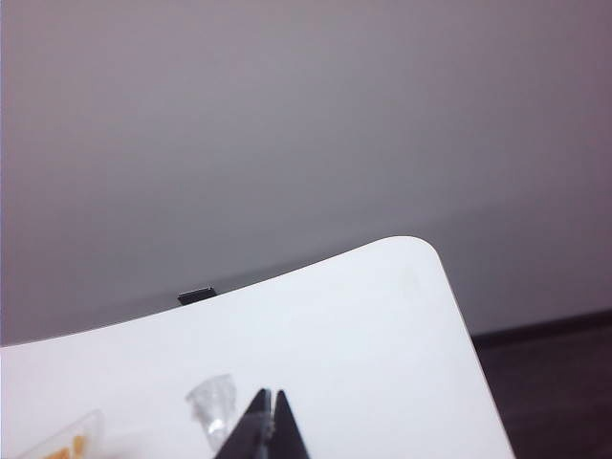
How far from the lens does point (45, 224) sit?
86.5 centimetres

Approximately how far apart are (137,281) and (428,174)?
661 mm

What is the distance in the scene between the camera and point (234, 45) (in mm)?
649

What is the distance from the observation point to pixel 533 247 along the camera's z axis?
2.978 feet

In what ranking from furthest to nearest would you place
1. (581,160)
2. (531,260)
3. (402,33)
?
1. (531,260)
2. (581,160)
3. (402,33)

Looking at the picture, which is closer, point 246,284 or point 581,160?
point 581,160

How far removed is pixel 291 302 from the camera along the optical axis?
18.77 inches

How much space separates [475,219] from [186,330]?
0.602 meters

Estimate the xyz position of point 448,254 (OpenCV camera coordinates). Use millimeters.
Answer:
(288, 56, 919)

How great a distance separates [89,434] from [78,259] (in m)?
0.586

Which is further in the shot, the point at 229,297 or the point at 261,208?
the point at 261,208

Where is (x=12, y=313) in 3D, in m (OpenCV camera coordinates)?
(-0.709, 0.202, 1.035)

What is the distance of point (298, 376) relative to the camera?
0.400 m

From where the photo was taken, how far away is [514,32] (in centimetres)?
63.6

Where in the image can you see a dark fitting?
(195, 295)

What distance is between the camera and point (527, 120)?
72.3 cm

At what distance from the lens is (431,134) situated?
738mm

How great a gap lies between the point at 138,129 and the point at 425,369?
60.6 centimetres
